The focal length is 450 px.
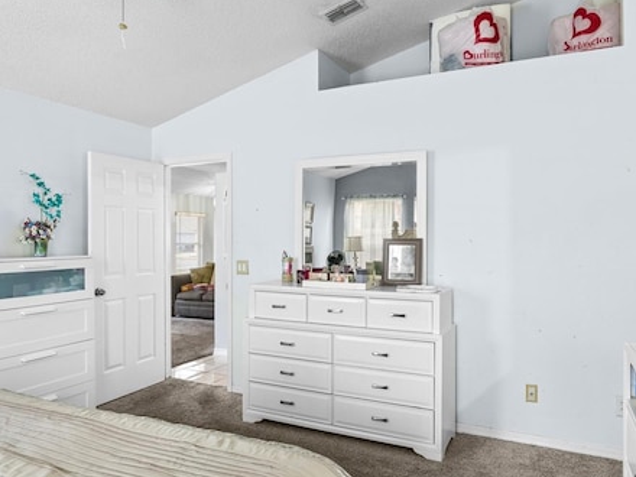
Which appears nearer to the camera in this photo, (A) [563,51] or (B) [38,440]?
(B) [38,440]

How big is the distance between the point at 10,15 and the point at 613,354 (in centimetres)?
377

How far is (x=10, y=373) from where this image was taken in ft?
9.40

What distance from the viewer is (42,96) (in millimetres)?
3292

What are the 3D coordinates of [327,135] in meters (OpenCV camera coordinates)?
(0.08, -0.77, 3.33)

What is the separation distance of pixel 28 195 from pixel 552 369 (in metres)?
3.64

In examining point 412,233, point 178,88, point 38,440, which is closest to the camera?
point 38,440

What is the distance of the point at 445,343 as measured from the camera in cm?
263

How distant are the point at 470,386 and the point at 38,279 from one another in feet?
9.48

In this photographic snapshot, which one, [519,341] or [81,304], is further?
[81,304]

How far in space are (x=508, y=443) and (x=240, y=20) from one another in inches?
122

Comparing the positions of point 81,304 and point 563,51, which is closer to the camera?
point 563,51

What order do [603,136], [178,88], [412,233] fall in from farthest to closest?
1. [178,88]
2. [412,233]
3. [603,136]

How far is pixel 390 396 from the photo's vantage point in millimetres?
2644

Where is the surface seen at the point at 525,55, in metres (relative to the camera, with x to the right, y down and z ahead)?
(1.54, -1.36, 3.22)

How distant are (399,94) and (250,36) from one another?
1.08 m

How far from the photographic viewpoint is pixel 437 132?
2.94 m

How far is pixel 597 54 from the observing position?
2482 millimetres

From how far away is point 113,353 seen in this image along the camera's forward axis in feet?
12.0

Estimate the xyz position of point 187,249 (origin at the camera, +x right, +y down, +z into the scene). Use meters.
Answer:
(-2.25, 0.18, 8.01)

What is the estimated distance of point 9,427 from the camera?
1.50 m

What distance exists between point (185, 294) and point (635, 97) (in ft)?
19.6

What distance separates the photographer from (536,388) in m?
2.66
